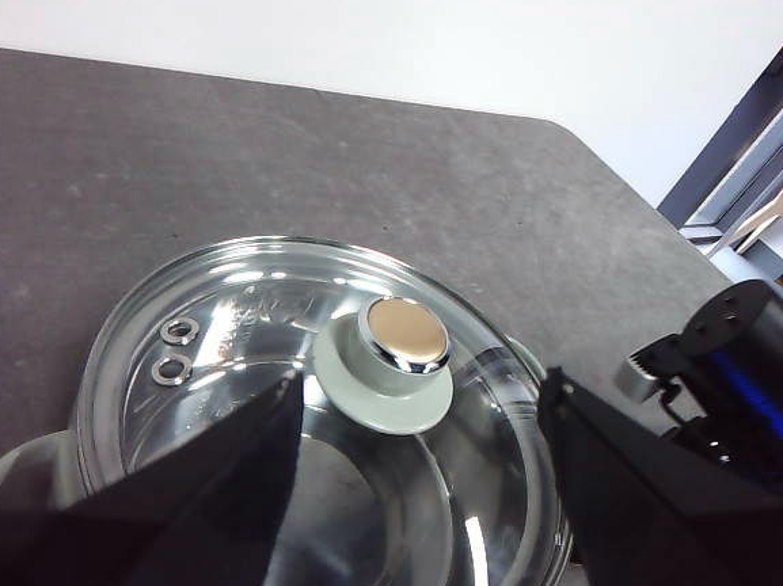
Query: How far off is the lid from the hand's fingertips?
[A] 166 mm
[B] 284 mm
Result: [B]
